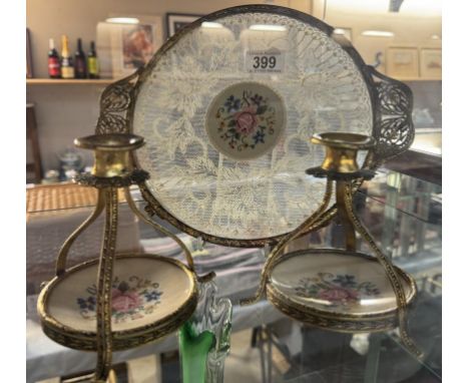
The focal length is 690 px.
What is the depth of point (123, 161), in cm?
51.3
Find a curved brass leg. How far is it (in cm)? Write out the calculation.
Pixel: (388, 273)
Endpoints: (346, 186), (420, 357)
Size in pixels = sqrt((420 - 346)**2 + (357 - 186)**2) = 186 px
Physical size ~ 15.2 cm
Depth = focal length * physical size / size in pixels = 690 * 15.2 / 186 = 56.4 cm
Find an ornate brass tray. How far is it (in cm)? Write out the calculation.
Pixel: (251, 119)
Endpoints: (97, 131), (404, 86)
Size in pixels = sqrt((404 - 97)**2 + (131 - 86)**2) = 310 px
Physical size ~ 27.7 cm
Depth = focal length * physical size / size in pixels = 690 * 27.7 / 310 = 61.7 cm
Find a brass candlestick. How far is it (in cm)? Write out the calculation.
Pixel: (352, 225)
Endpoints: (330, 132), (348, 331)
Size in pixels = sqrt((348 - 330)**2 + (331 - 132)**2) = 200 px
Physical size ~ 16.1 cm
Depth = focal length * physical size / size in pixels = 690 * 16.1 / 200 = 55.5 cm
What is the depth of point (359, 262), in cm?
63.4
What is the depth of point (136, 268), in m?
0.594
